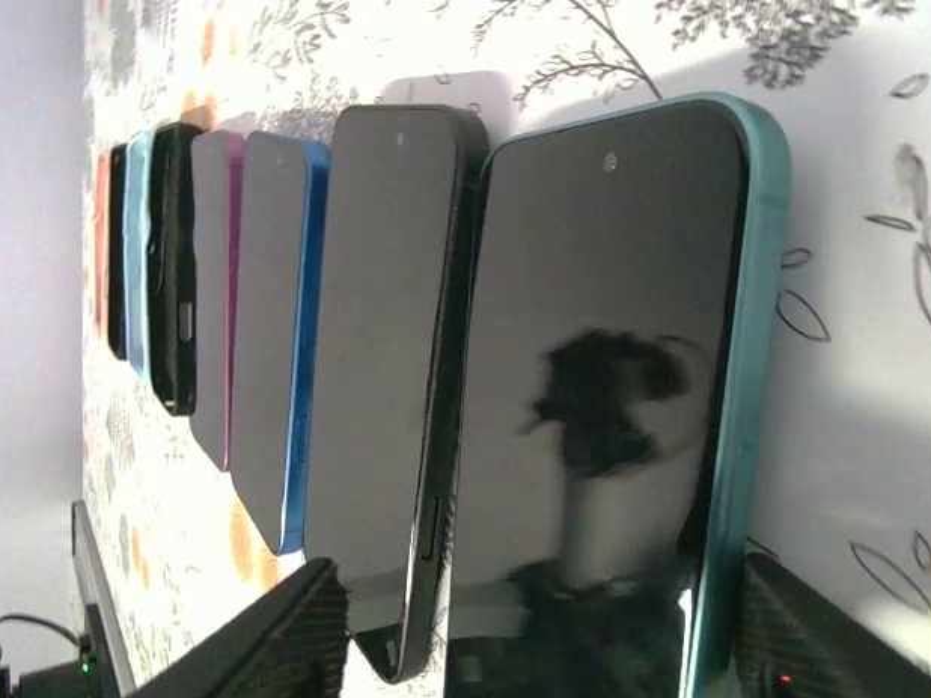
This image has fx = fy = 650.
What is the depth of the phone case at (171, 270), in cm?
34.8
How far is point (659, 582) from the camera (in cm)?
9.4
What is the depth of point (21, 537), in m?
0.822
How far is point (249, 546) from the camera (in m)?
0.286
